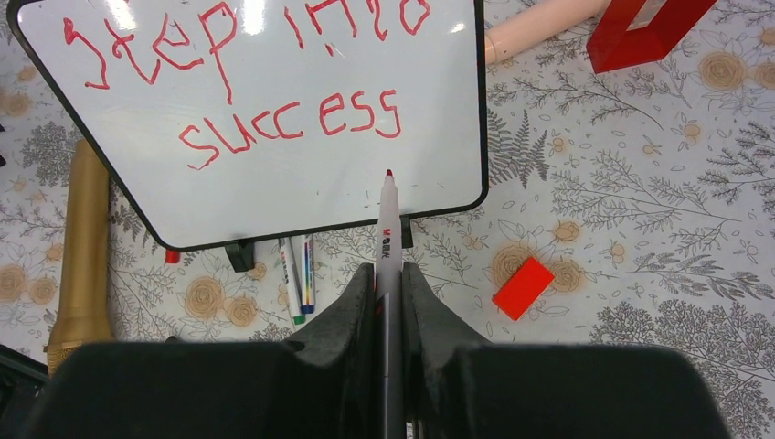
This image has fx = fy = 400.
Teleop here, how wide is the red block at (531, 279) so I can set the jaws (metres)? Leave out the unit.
0.025
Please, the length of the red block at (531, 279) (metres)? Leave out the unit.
0.050
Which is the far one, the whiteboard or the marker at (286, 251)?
marker
